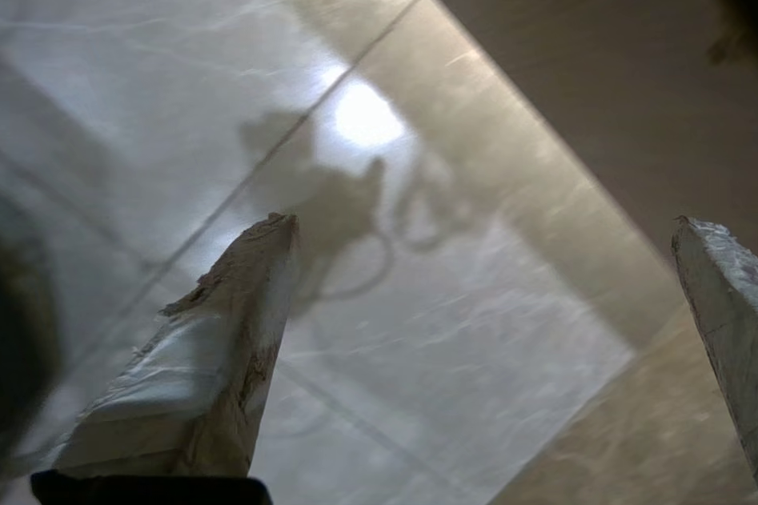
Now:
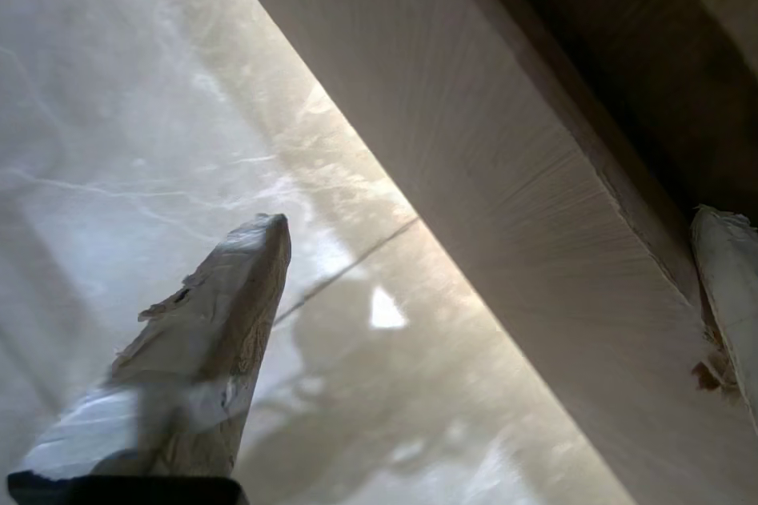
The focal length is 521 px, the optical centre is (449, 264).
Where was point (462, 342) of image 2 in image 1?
[456, 131]
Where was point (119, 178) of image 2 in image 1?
[98, 11]
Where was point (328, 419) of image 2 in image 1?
[351, 214]
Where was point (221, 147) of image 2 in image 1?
out of view
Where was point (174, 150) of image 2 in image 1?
out of view
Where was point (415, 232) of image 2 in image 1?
[401, 30]
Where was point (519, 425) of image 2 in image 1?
[511, 195]
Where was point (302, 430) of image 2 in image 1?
[331, 226]
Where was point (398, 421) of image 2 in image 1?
[410, 206]
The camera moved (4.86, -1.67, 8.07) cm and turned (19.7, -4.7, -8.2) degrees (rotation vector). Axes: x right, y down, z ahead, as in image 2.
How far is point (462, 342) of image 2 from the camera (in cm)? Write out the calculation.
In image 1: (456, 131)
Lens distortion: small
Corrected for the turn = (456, 131) rotated by (-19.7, 4.7, 8.2) degrees = (504, 318)
Parallax in x = 504 - 462 = 42 px
Pixels from centre = 504 - 449 = 55 px
Depth = (focal length × move right - pixels from centre × move ahead) / parallax = (521 × 4.86 - 55 × 8.07) / 42 = (2532.06 - 443.85) / 42 = 2088.21 / 42 = 49.7 cm
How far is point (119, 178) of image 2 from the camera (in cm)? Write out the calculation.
In image 1: (98, 11)
Lens distortion: small
Corrected for the turn = (98, 11) rotated by (-19.7, 4.7, 8.2) degrees = (211, 177)
Parallax in x = 211 - 119 = 92 px
Pixels from centre = 211 - 449 = -238 px
Depth = (focal length × move right - pixels from centre × move ahead) / parallax = (521 × 4.86 - (-238) × 8.07) / 92 = (2532.06 - (-1920.66)) / 92 = 4452.72 / 92 = 48.4 cm
